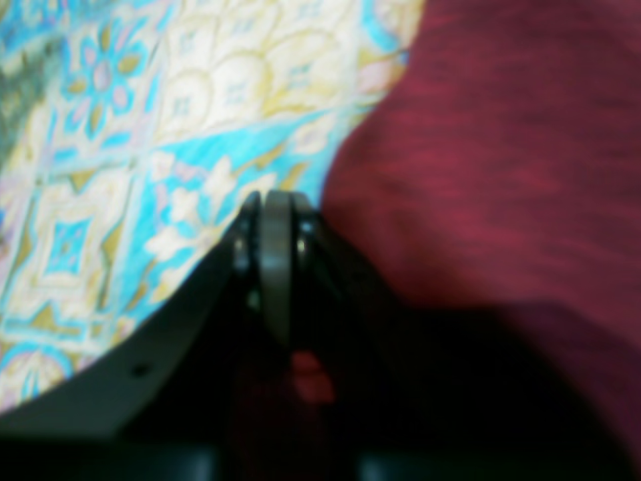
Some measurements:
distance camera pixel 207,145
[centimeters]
About 14.7 centimeters
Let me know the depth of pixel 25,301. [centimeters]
About 17.1 centimeters
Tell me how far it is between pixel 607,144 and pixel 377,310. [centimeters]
About 7.4 centimeters
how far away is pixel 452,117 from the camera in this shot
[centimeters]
About 11.2 centimeters
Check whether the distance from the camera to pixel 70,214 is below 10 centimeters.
No
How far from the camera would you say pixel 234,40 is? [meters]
About 0.152 meters
